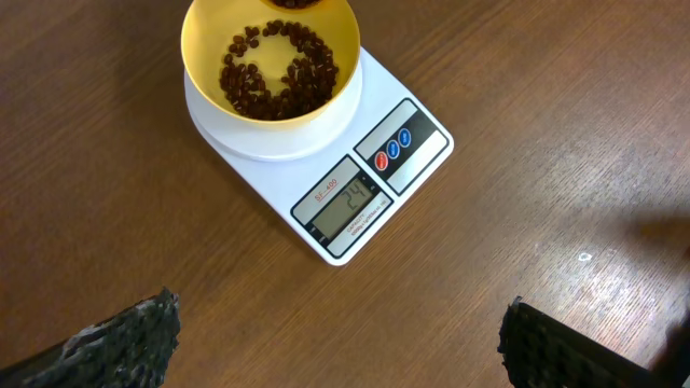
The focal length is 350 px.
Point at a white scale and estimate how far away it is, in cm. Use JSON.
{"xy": [336, 171], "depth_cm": 28.7}
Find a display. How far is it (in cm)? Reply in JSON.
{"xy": [353, 198], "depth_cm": 28.7}
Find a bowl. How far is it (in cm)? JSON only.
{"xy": [217, 19], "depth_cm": 25.5}
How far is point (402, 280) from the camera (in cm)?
29.7
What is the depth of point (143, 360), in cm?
8.0
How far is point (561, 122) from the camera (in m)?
0.333
